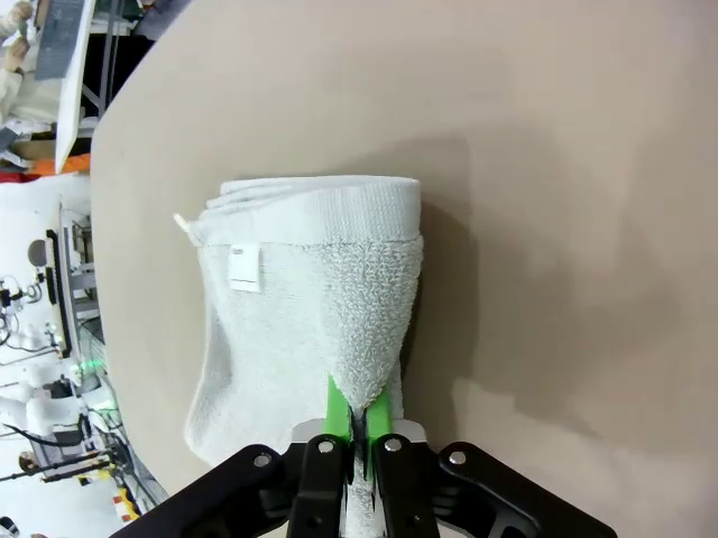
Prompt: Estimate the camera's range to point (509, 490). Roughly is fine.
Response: 8 centimetres

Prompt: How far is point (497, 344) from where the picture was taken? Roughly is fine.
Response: 14 centimetres

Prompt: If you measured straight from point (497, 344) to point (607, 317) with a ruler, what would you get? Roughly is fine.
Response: 4 centimetres

